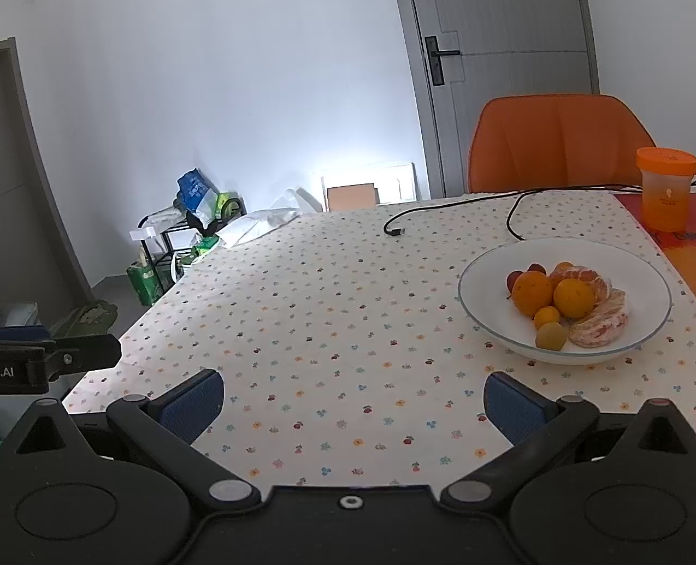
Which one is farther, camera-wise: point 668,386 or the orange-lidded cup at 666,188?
The orange-lidded cup at 666,188.
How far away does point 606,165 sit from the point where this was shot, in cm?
76.6 centimeters.
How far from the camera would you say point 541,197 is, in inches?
25.0 inches.
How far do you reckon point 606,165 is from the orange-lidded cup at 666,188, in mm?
397 millimeters.
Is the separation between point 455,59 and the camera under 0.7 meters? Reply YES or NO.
NO.
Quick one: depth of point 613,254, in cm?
36.8 centimeters.
